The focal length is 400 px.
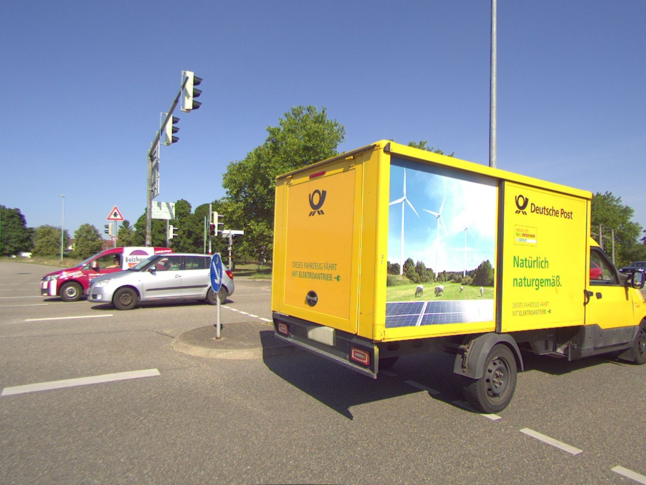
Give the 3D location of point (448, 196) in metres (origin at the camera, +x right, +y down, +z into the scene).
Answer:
(1.04, -0.37, 3.38)

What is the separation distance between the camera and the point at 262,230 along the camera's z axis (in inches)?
111

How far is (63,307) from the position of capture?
31.9 feet

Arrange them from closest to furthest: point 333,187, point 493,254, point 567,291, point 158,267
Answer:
point 333,187 → point 493,254 → point 567,291 → point 158,267

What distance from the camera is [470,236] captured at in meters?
3.66

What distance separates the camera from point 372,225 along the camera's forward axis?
306cm

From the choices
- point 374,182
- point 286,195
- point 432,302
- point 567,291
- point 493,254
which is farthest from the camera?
point 567,291

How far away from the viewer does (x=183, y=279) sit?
10.8m

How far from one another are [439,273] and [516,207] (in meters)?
1.24

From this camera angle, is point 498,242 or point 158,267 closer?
point 498,242

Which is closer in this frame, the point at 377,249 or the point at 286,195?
the point at 286,195

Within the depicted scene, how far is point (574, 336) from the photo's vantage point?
4903 mm

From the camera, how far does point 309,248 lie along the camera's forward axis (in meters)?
2.73

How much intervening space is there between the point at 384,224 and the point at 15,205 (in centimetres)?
9420

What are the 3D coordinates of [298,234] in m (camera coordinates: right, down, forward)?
(-0.17, -0.05, 2.67)

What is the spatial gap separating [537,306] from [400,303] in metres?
1.91

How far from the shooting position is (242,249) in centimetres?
310

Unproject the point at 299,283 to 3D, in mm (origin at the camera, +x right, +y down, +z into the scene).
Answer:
(-161, 262, 2671)

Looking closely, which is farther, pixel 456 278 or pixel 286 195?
pixel 456 278

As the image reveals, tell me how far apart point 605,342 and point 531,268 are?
2191mm

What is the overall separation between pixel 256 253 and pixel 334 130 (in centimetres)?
100

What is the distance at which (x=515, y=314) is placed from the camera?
4.02 meters

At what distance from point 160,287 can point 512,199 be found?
915 cm
